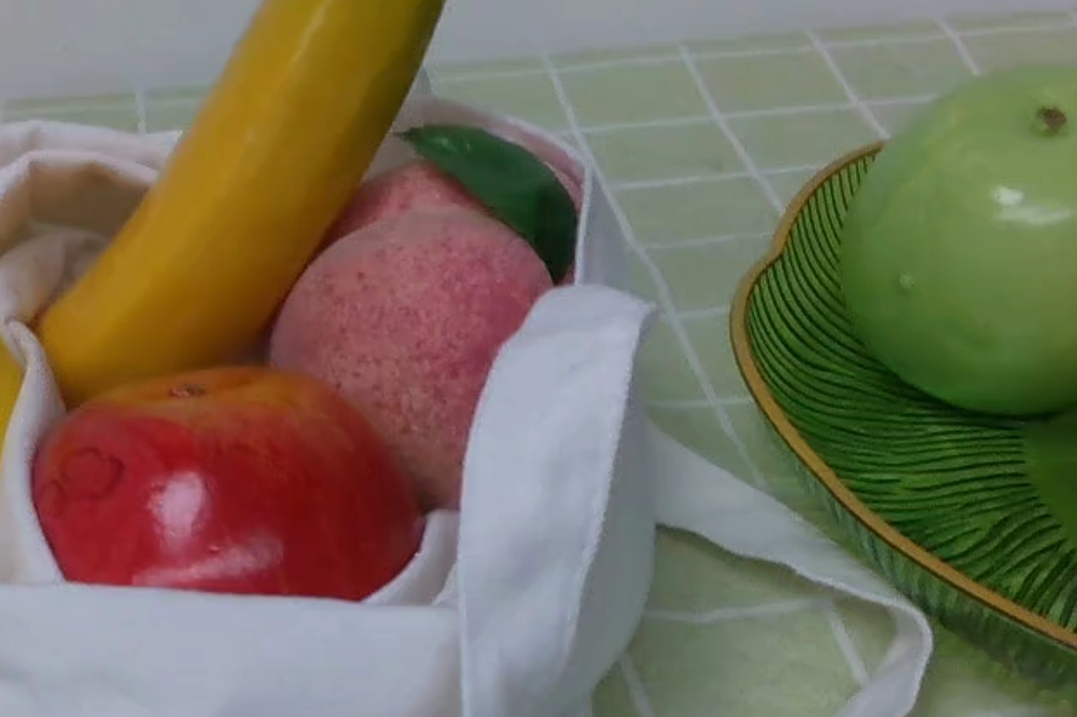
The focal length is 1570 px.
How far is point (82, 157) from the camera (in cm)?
32.3
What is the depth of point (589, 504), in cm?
23.6
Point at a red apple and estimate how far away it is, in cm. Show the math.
Location: (223, 485)
Edge pixels: (33, 469), (416, 488)
Size in pixels = √((416 - 33)² + (488 - 469)²) = 383 px
True size ≈ 6.6 cm
Depth = focal length × true size / size in pixels = 1570 × 6.6 / 383 = 27.1 cm
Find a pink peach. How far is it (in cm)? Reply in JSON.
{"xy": [403, 311], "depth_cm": 29.3}
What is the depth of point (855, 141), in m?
0.494
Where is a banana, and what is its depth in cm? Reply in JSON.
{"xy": [256, 158], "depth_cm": 29.5}
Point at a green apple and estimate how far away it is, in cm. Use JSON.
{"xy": [1022, 235], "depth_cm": 34.0}
